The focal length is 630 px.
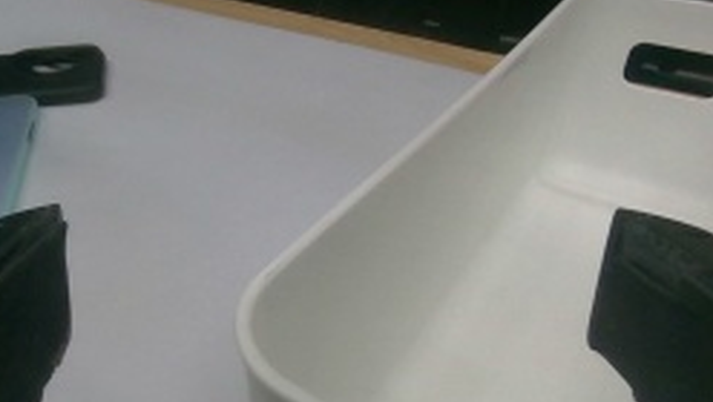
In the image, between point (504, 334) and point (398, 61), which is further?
point (398, 61)

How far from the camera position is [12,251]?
7.4 centimetres

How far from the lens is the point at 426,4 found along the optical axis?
215.1 centimetres

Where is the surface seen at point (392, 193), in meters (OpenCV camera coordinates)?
(0.009, -0.002, 0.167)

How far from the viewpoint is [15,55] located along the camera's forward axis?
1.393 feet

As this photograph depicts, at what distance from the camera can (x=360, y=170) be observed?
0.34 m

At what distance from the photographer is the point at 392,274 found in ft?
0.62

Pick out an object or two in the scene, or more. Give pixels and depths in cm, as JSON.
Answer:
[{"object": "white bin", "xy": [579, 219], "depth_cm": 31.7}]

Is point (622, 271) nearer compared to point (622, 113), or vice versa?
point (622, 271)

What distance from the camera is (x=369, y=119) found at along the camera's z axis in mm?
397

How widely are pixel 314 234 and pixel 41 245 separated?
6.6 centimetres

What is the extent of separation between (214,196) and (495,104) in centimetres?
15.1

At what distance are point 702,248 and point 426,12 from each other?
218.5 centimetres

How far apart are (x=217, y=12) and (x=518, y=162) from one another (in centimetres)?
40.6

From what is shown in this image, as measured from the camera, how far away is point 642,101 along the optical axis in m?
0.32

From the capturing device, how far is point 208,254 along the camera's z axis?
0.907 ft

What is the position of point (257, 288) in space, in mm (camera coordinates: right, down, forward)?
(-20, 17, 122)

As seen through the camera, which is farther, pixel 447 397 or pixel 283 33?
pixel 283 33
